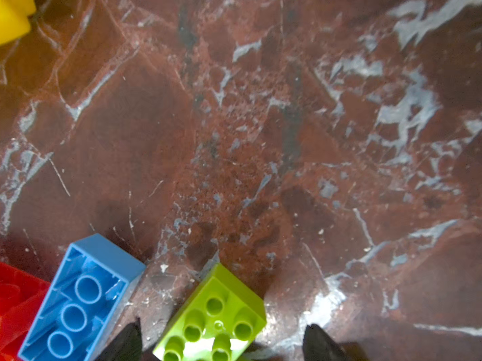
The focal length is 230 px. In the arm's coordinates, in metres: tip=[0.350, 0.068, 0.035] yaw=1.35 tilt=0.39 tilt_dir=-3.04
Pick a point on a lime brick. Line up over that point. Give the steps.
Lime brick: pixel (212, 315)
Where the gripper would land: (222, 324)
Error right in the picture ≈ -0.004 m
Error up in the picture ≈ 0.004 m
Picture right, in the arm's axes = (cos(yaw), sin(yaw)) = (cos(1.35), sin(1.35)) = (0.219, 0.976)
Picture up, in the arm's axes = (-sin(yaw), cos(yaw)) = (-0.976, 0.219)
Move = error right · picture right + error up · picture up = -0.004 · (0.219, 0.976) + 0.004 · (-0.976, 0.219) = (-0.005, -0.003) m
Goal = tip + move = (0.350, 0.068) + (-0.005, -0.003) = (0.345, 0.065) m
Length of the move = √((-0.005)² + (-0.003)²) = 0.006 m
Lined up already (within 0.02 m)? 0.006 < 0.02, so yes
